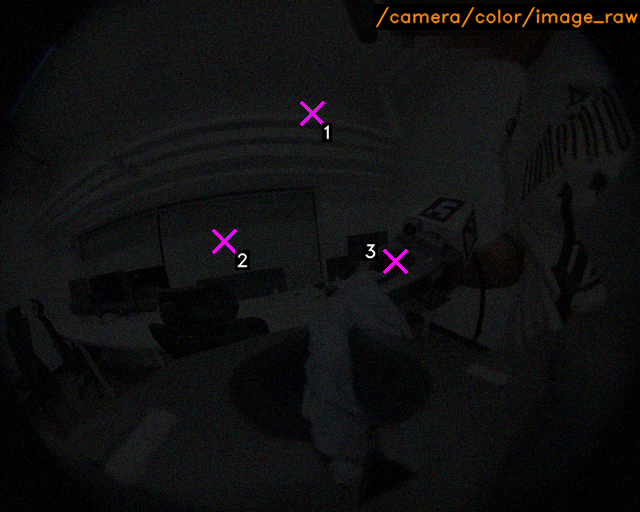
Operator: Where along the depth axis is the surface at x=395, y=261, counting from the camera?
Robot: About 20 cm.
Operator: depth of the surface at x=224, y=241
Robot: About 142 cm.
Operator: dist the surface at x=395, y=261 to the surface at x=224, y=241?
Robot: About 167 cm.
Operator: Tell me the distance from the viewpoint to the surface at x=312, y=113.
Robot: About 129 cm.
